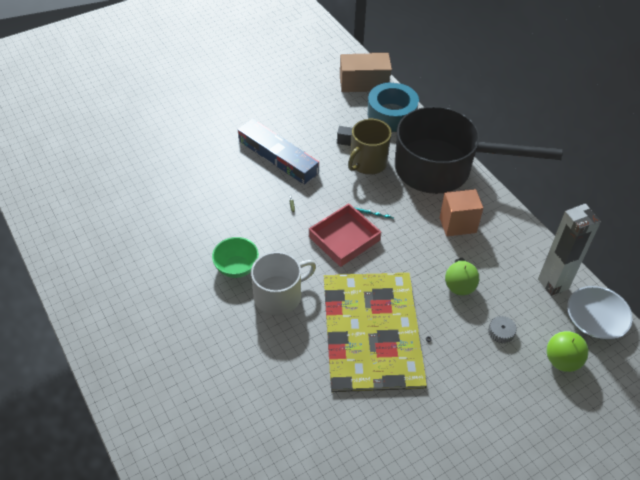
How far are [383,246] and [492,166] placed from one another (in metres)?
1.571

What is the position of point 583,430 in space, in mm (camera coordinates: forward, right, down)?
(1254, 439, 317)

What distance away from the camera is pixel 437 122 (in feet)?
5.398

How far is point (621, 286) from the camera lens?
2.582 m

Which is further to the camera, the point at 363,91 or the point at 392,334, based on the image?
the point at 363,91

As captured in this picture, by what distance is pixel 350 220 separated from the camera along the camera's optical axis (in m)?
1.531

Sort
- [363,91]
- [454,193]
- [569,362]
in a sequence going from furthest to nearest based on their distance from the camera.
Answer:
[363,91] → [454,193] → [569,362]

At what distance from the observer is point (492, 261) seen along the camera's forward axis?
4.836 feet

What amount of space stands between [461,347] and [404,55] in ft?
7.417

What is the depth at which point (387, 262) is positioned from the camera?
146.9cm

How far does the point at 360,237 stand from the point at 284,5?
32.12 inches

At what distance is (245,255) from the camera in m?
1.465

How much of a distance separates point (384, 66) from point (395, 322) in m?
0.670

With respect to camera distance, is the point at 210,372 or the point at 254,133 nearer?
the point at 210,372

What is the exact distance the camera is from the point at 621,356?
52.90 inches

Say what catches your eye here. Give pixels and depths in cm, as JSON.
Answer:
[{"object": "mug", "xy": [369, 154], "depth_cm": 157.0}]

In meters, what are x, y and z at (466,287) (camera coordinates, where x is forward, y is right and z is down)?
(1.382, 0.269, 0.087)

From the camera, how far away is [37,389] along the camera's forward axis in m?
2.307
